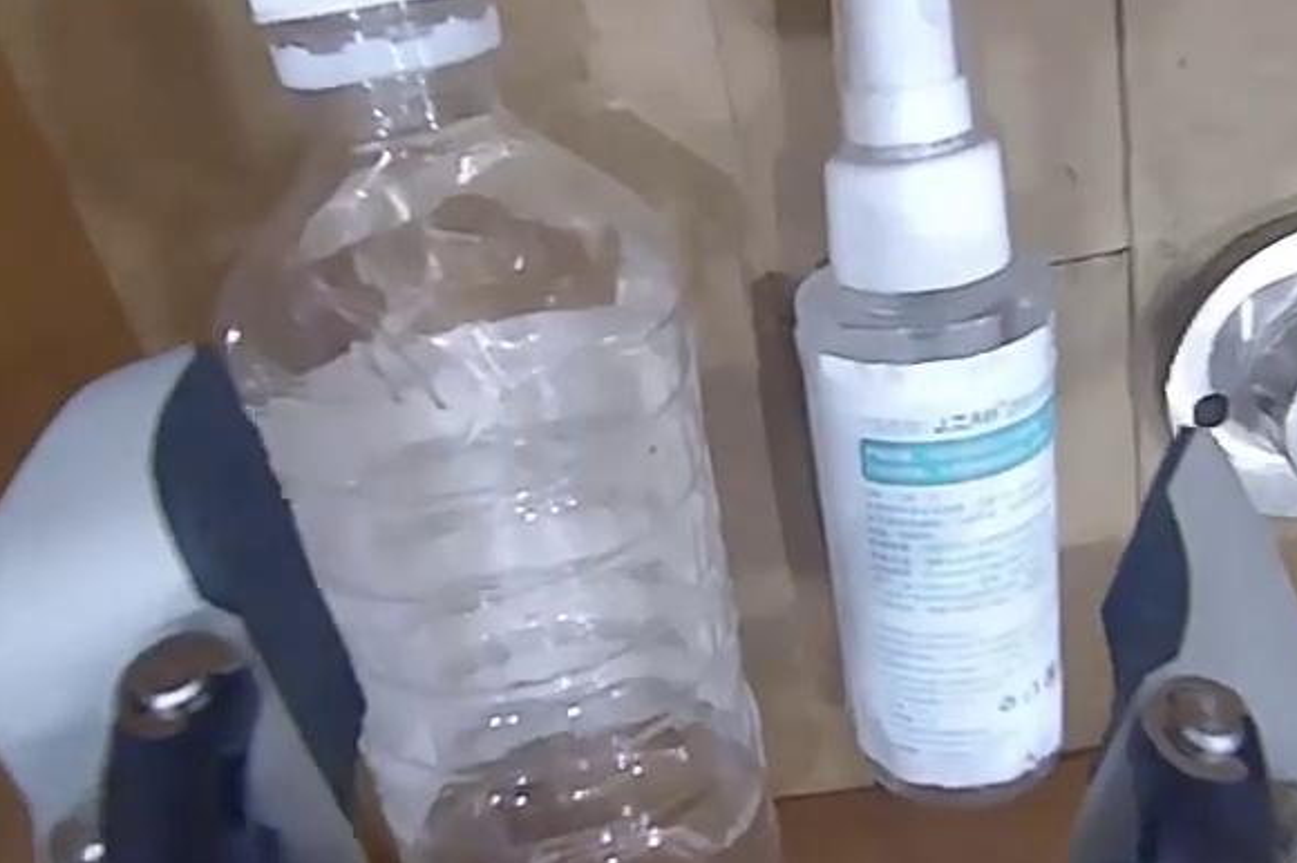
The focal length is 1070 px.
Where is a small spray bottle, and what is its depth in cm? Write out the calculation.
Pixel: (920, 323)
Edges: (808, 387), (1056, 377)
Apparent size = √((1056 - 808)² + (387 - 377)²) = 248 px
True size ≈ 3.7 cm
Depth = focal length × true size / apparent size = 1070 × 3.7 / 248 = 16.0 cm
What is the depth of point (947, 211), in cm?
15.2
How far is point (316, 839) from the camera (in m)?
0.09
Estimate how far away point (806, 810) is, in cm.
23.1
